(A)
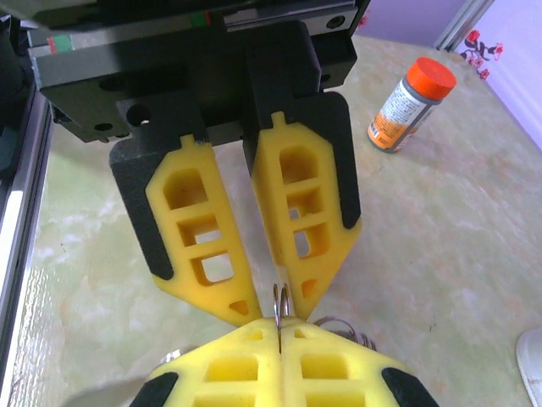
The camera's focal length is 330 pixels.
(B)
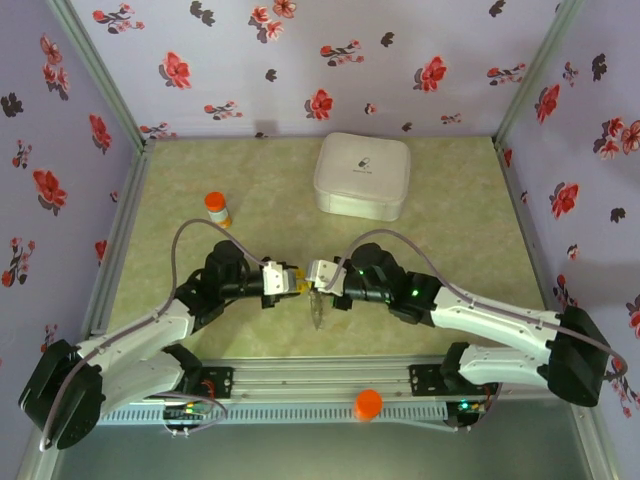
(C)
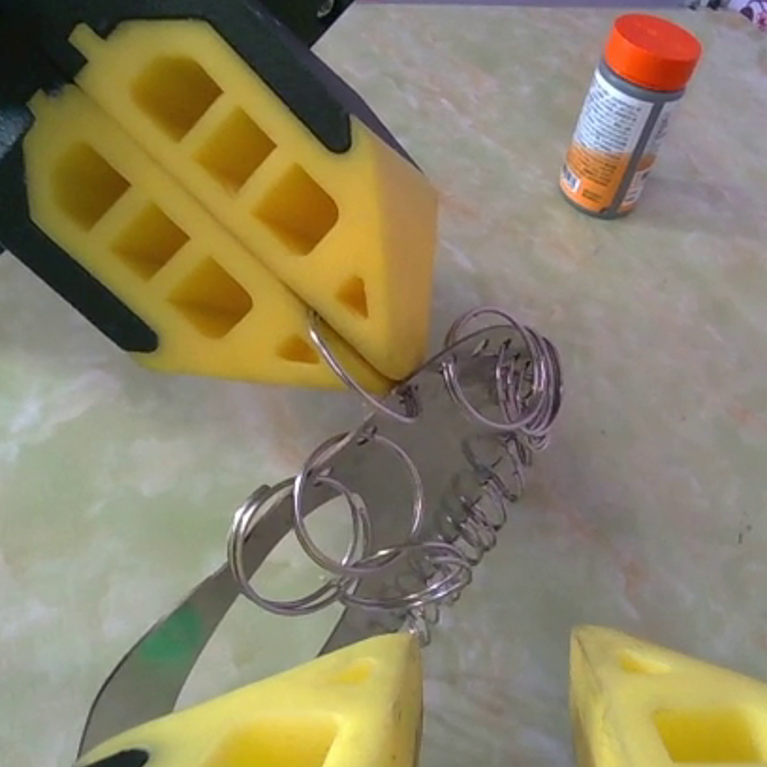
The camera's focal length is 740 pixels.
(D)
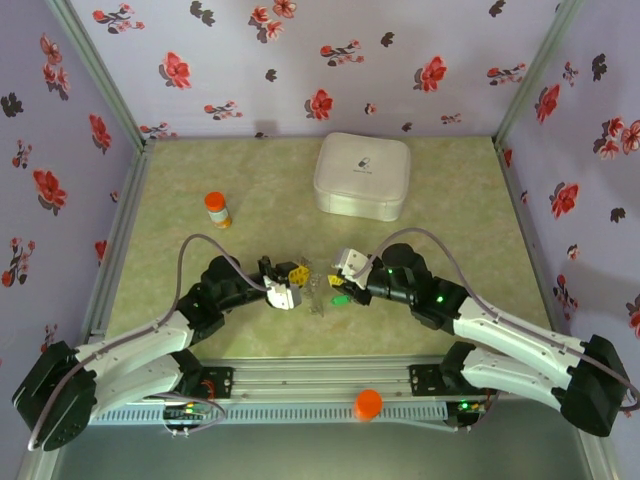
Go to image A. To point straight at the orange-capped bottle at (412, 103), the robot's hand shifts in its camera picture up.
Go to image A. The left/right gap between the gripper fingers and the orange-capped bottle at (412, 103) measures 16 cm to the right.
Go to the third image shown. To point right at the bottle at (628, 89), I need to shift 8 cm to the right and 5 cm up.
